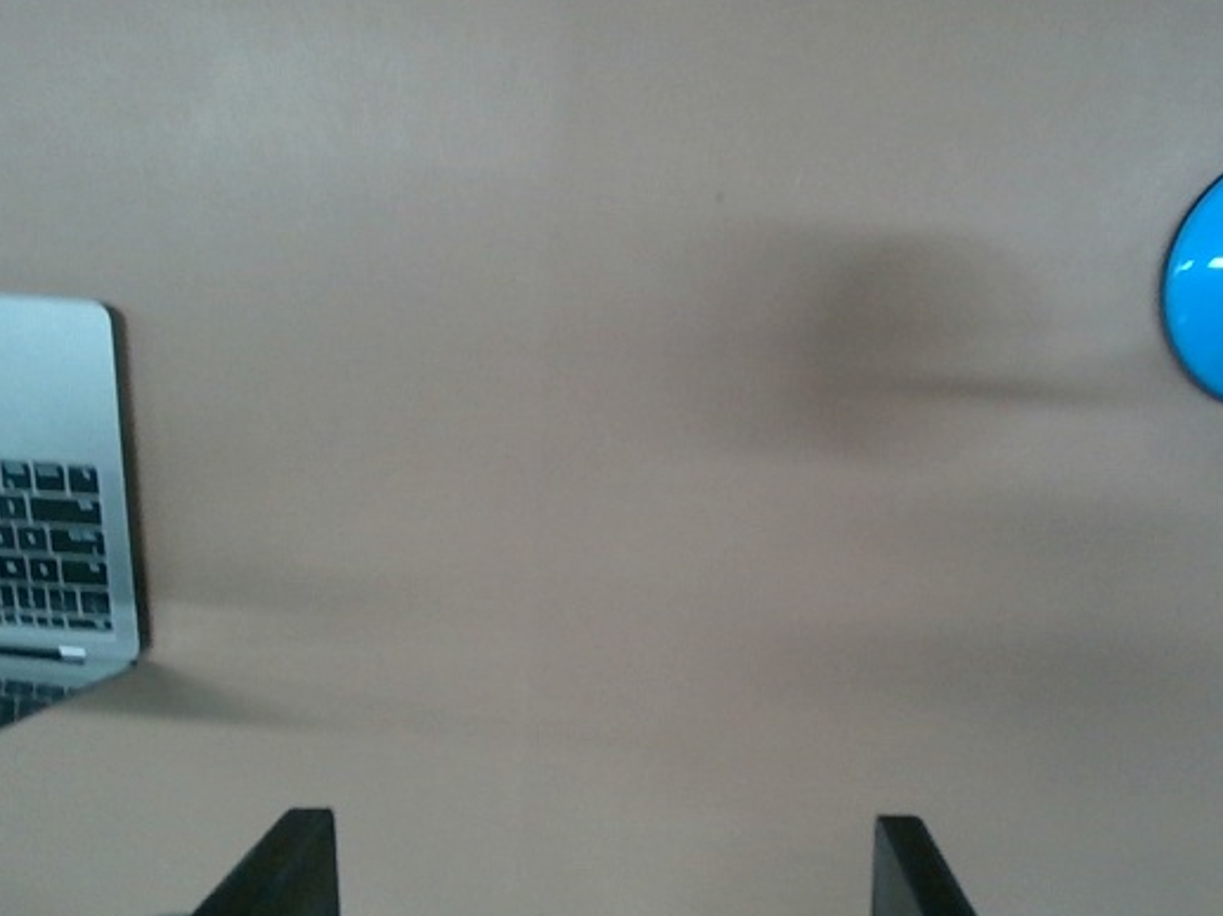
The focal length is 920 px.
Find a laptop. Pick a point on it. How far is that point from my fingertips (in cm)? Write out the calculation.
Where the fingertips would meet: pixel (612, 834), depth ≈ 16.4 cm
Laptop: pixel (29, 616), depth ≈ 53.7 cm
Ahead = object depth - fingertip depth = 53.7 - 16.4 = 37.3 cm
Right of the fingertips ≈ -37.0 cm
Down from the fingertips ≈ 0.9 cm
Total distance = √(ahead² + right² + down²) = √(37.3² + (-37.0)² + 0.9²) = 52.5 cm
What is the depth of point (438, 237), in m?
0.487
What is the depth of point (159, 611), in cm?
54.2
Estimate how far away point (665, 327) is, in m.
0.497
